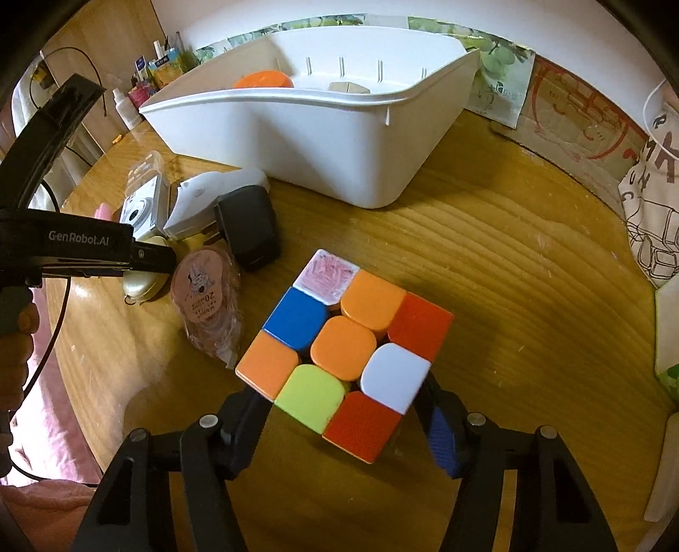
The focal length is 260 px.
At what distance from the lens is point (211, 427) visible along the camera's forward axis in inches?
2.70

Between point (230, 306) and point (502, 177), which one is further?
point (502, 177)

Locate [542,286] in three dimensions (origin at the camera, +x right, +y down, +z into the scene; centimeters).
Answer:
(13.0, -0.9, 13.5)

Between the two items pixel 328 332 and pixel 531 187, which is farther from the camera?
pixel 531 187

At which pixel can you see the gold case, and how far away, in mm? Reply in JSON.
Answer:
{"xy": [142, 284], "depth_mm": 146}

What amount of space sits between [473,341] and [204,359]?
0.155m

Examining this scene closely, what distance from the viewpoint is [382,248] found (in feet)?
0.509

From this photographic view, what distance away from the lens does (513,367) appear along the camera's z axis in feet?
0.395

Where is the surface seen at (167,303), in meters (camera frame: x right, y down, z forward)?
(-0.127, 0.002, 0.158)

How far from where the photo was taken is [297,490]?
0.108m

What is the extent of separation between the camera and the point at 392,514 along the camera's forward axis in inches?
3.89

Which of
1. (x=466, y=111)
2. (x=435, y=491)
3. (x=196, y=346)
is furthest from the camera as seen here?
(x=466, y=111)

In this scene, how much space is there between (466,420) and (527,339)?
0.086 metres

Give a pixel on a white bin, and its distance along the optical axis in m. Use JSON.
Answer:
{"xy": [297, 140], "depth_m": 0.129}

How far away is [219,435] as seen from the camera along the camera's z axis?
0.068 meters

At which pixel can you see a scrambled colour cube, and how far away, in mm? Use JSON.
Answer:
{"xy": [344, 343], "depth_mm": 80}

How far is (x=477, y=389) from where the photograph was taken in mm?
119

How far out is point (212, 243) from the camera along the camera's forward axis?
0.168 metres

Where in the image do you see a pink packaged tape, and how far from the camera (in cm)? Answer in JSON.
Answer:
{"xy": [208, 297], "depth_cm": 13.5}

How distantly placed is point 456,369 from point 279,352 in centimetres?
9.2

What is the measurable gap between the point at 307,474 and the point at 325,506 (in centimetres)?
2.1
